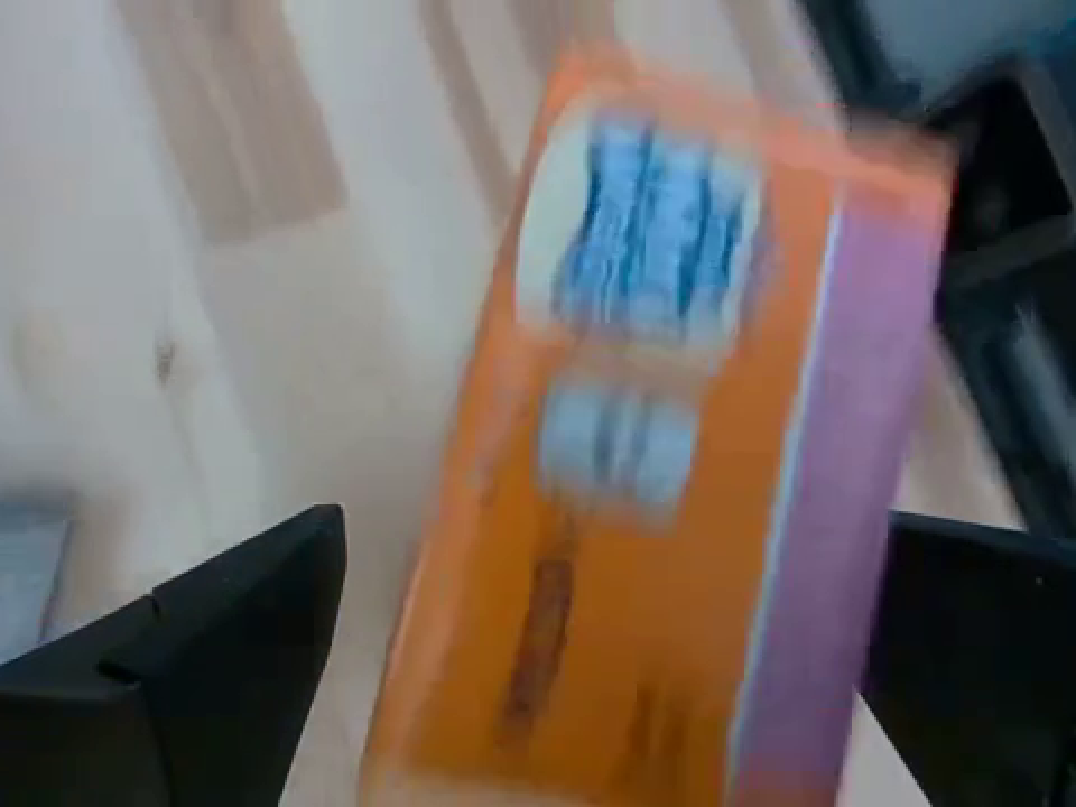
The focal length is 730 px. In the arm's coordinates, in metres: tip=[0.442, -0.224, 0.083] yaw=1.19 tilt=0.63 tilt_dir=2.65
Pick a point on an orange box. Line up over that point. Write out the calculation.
Orange box: at (631, 646)
Where the gripper would land: (567, 536)
Error right in the picture: about -0.003 m
Error up in the picture: about -0.015 m
Picture right, in the arm's axes = (cos(yaw), sin(yaw)) = (cos(1.19), sin(1.19)) = (0.372, 0.928)
Picture up, in the arm's axes = (-sin(yaw), cos(yaw)) = (-0.928, 0.372)
Move = error right * picture right + error up * picture up = -0.003 * (0.372, 0.928) + (-0.015) * (-0.928, 0.372) = (0.013, -0.008) m
Goal = tip + move = (0.442, -0.224) + (0.013, -0.008) = (0.455, -0.232) m
Distance to move = sqrt(0.013^2 + (-0.008)^2) = 0.015 m
Already lined up (within 0.02 m)? 0.015 < 0.02, so yes
